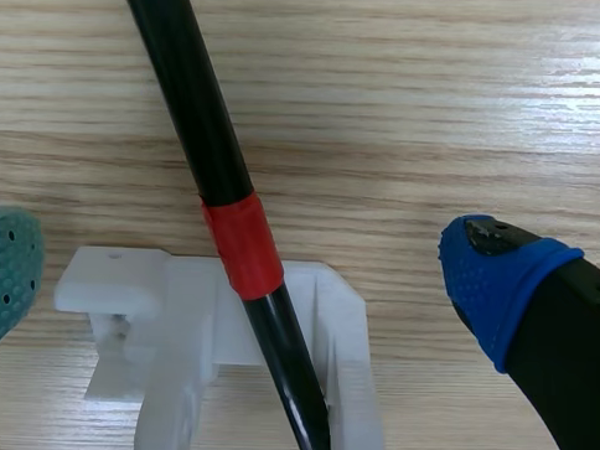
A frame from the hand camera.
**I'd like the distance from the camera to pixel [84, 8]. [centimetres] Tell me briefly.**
Pixel [84, 8] sits about 11.5 centimeters away.

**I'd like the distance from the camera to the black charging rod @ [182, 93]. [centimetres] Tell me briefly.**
The black charging rod @ [182, 93] sits about 10.0 centimeters away.

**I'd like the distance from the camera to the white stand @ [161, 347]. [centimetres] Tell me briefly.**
The white stand @ [161, 347] sits about 13.4 centimeters away.

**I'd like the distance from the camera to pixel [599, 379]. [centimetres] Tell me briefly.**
Pixel [599, 379] sits about 7.2 centimeters away.

